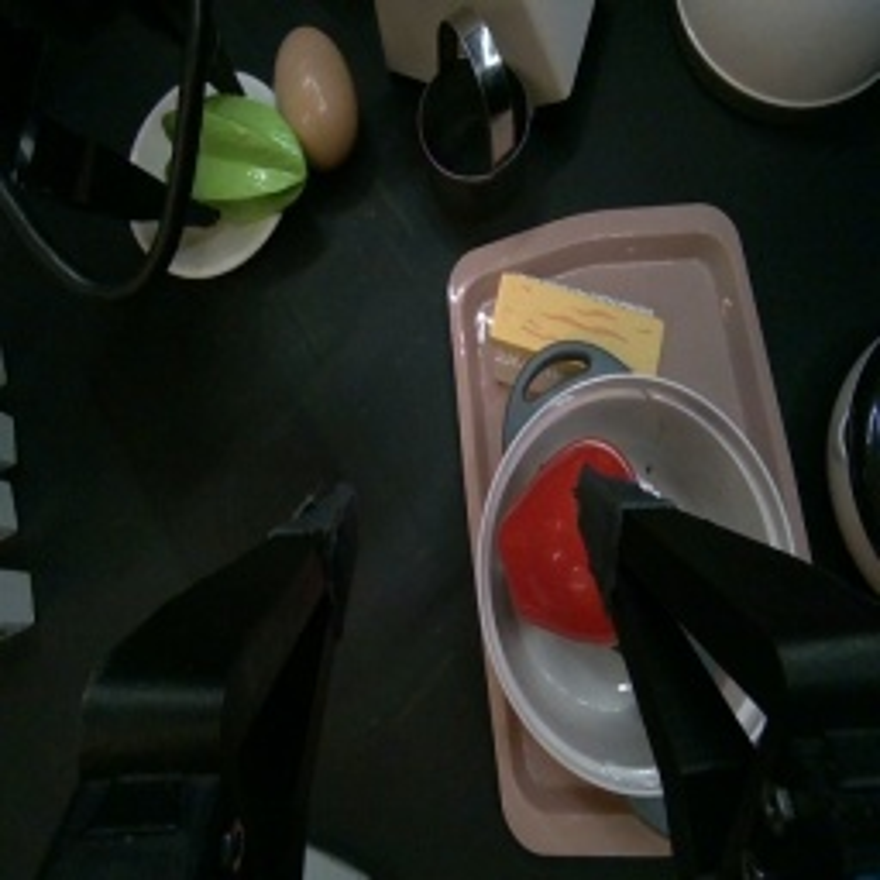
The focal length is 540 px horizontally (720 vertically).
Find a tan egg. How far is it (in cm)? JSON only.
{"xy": [317, 97], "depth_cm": 26.9}
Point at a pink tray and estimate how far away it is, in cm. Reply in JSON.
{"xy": [685, 262], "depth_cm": 27.1}
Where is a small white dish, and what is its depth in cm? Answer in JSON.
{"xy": [218, 249], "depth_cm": 29.3}
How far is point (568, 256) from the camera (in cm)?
27.2
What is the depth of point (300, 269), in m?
0.294
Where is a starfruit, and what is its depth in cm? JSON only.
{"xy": [252, 166], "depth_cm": 26.7}
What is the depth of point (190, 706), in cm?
7.0
